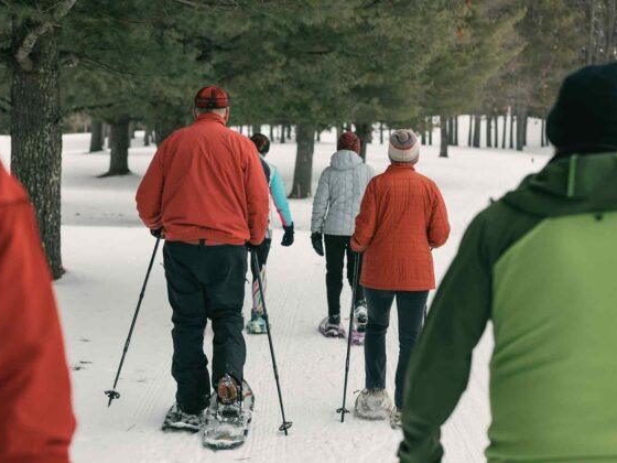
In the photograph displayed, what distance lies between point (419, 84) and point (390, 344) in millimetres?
15575

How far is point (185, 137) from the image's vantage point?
18.7 ft

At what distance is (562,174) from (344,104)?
58.0 feet

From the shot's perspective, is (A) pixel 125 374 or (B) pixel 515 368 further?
(A) pixel 125 374

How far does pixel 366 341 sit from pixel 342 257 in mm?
2674

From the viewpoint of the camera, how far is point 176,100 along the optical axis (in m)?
15.2

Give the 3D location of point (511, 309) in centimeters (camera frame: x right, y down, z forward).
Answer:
(45, 17, 212)

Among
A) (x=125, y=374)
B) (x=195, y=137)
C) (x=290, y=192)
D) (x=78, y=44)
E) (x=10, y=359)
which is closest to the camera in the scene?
(x=10, y=359)

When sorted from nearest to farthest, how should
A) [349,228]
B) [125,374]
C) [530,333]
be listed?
[530,333]
[125,374]
[349,228]

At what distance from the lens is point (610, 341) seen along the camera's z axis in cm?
203

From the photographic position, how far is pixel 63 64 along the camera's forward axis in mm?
10736

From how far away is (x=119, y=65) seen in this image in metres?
11.3

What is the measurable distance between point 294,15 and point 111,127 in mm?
22511

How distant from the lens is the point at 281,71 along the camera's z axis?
56.0 feet

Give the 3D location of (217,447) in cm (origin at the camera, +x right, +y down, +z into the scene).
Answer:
(-54, 128, 557)

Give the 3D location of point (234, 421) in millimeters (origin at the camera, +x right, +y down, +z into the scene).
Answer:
(-452, 1154, 5701)

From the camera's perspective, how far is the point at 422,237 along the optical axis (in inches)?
243

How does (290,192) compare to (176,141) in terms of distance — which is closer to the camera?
(176,141)

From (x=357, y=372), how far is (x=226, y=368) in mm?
1941

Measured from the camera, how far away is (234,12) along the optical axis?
10053mm

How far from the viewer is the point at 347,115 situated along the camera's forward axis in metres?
20.5

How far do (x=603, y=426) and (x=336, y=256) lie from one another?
692 centimetres

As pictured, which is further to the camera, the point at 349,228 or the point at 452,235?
the point at 452,235
